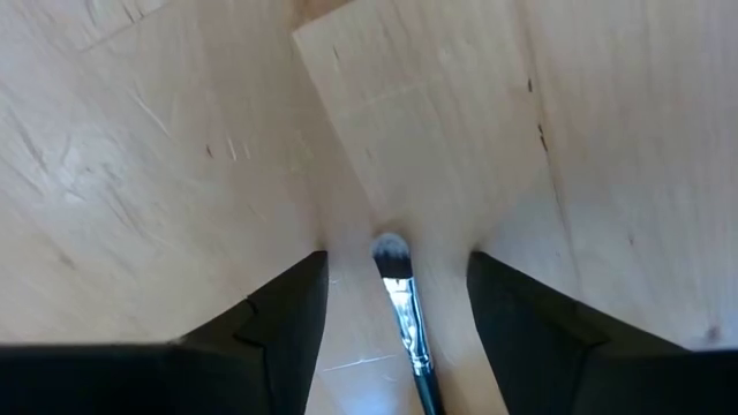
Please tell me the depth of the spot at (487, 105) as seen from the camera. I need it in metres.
Looks like 0.085 metres.

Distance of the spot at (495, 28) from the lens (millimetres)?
I'd estimate 77 millimetres.

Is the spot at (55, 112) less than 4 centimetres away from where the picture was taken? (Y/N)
N.

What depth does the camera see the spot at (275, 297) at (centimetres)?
The depth is 7.5 centimetres.

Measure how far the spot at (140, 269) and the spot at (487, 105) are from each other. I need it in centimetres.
It comes to 10.9 centimetres.

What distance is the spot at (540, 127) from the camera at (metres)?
Somewhere near 0.087 metres.

